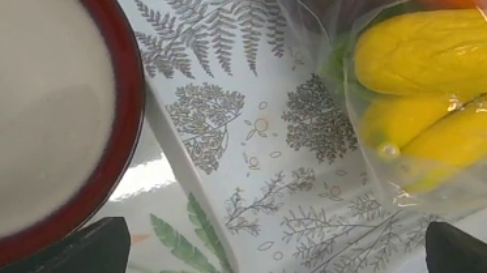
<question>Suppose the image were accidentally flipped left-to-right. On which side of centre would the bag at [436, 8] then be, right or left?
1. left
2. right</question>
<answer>1. left</answer>
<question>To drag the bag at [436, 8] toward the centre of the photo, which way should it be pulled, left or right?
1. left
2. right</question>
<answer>1. left</answer>
